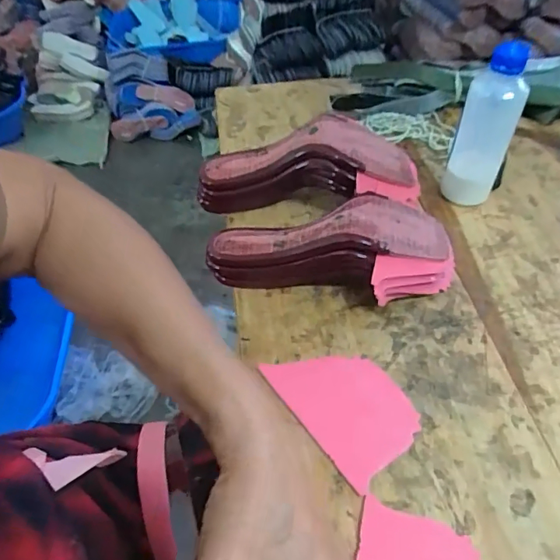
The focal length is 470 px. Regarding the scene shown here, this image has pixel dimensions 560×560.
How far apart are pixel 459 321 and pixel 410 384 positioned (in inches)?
3.60

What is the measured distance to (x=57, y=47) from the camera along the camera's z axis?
2031mm

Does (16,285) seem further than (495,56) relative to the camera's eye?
Yes

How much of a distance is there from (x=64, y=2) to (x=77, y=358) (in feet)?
6.232

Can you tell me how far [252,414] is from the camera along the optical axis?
0.223 meters

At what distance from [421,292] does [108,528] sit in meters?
0.350

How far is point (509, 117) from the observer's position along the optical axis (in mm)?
490

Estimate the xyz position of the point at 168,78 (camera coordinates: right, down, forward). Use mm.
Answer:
(-423, -766, 1781)

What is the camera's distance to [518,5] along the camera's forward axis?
163.6 cm

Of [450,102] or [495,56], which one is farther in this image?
[450,102]

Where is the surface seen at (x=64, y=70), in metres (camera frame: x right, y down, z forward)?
(-0.926, -0.902, 2.021)

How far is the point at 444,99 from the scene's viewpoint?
0.697 metres

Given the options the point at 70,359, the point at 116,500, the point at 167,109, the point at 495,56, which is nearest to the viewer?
the point at 116,500

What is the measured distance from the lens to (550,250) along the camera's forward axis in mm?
522

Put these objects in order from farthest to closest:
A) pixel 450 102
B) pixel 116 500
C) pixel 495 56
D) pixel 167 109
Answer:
pixel 167 109
pixel 450 102
pixel 495 56
pixel 116 500

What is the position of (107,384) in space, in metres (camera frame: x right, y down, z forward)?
(-0.413, 0.251, 1.125)

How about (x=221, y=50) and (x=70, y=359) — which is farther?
(x=221, y=50)

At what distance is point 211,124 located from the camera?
5.693 feet

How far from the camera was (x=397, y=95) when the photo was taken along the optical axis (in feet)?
2.204

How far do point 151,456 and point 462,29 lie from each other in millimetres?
1797

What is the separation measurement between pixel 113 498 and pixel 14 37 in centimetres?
250.8

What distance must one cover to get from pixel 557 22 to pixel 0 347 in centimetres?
215.3

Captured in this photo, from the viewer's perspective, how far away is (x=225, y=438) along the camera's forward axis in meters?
0.224
